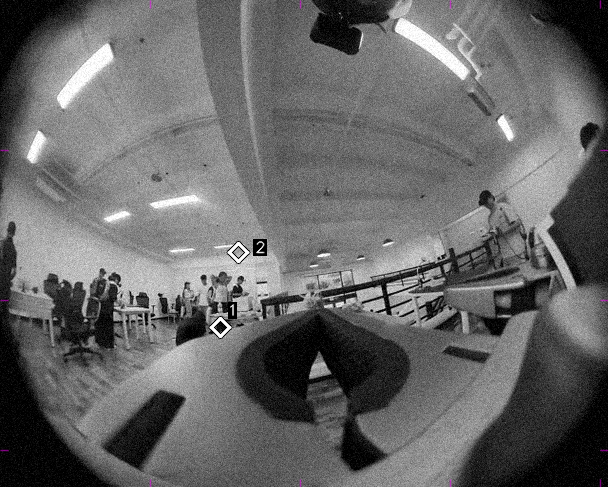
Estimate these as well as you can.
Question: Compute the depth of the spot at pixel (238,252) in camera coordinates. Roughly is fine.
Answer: 19 ft

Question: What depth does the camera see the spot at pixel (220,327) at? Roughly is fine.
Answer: 9 ft

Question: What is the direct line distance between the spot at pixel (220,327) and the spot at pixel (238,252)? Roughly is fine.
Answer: 12 ft

